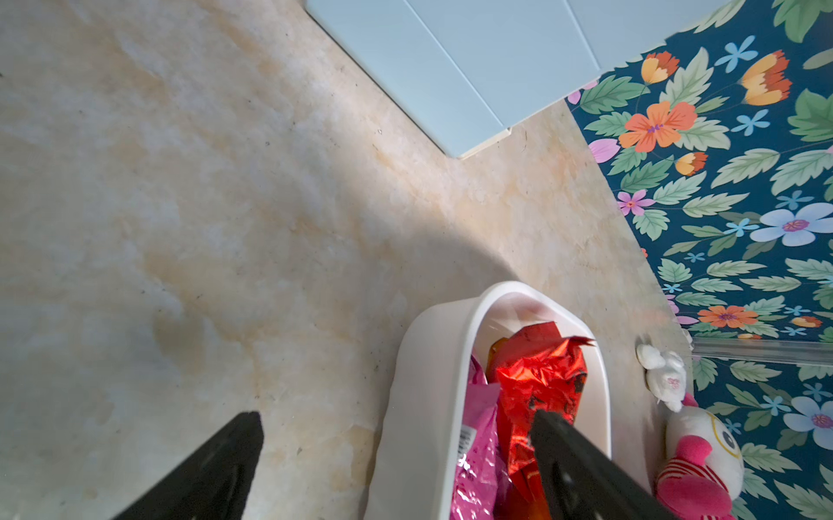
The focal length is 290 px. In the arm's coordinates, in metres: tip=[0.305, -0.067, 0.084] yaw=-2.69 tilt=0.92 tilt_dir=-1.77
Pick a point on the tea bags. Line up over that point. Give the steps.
Tea bags: pixel (541, 378)
Spot straight below the gripper: (322, 392)
Offset right in the image ≈ 0.090 m
Offset up in the image ≈ 0.005 m
Image right, in the arm's axes = (cos(yaw), sin(yaw)) = (cos(-2.69), sin(-2.69)) = (-0.900, -0.436)
Image up, in the arm's axes = (-sin(yaw), cos(yaw)) = (0.436, -0.900)
Move = offset right × image right + offset up × image up = 0.090 × (-0.900, -0.436) + 0.005 × (0.436, -0.900) = (-0.079, -0.044) m
Goal = tip + move = (0.305, -0.067) + (-0.079, -0.044) = (0.226, -0.111) m
Length of the move = √((-0.079)² + (-0.044)²) = 0.090 m
Lined up before moving (within 0.02 m)? 0.090 ≥ 0.02, so no
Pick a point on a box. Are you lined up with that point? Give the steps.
Box: pixel (432, 343)
Spot straight below the gripper: (322, 392)
Offset right in the image ≈ 0.041 m
Offset up in the image ≈ 0.023 m
Image right, in the arm's axes = (cos(yaw), sin(yaw)) = (cos(-2.69), sin(-2.69)) = (-0.900, -0.436)
Image up, in the arm's axes = (-sin(yaw), cos(yaw)) = (0.436, -0.900)
Move = offset right × image right + offset up × image up = 0.041 × (-0.900, -0.436) + 0.023 × (0.436, -0.900) = (-0.027, -0.039) m
Goal = tip + move = (0.305, -0.067) + (-0.027, -0.039) = (0.278, -0.106) m
Length of the move = √((-0.027)² + (-0.039)²) = 0.047 m
Lined up (within 0.02 m)? 0.047 ≥ 0.02, so no
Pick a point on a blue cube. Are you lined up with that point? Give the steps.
Blue cube: pixel (473, 59)
Spot straight below the gripper: (322, 392)
Offset right in the image ≈ 0.047 m
Offset up in the image ≈ 0.163 m
Image right, in the arm's axes = (cos(yaw), sin(yaw)) = (cos(-2.69), sin(-2.69)) = (-0.900, -0.436)
Image up, in the arm's axes = (-sin(yaw), cos(yaw)) = (0.436, -0.900)
Move = offset right × image right + offset up × image up = 0.047 × (-0.900, -0.436) + 0.163 × (0.436, -0.900) = (0.029, -0.167) m
Goal = tip + move = (0.305, -0.067) + (0.029, -0.167) = (0.334, -0.234) m
Length of the move = √(0.029² + (-0.167)²) = 0.169 m
Lined up (within 0.02 m)? 0.169 ≥ 0.02, so no
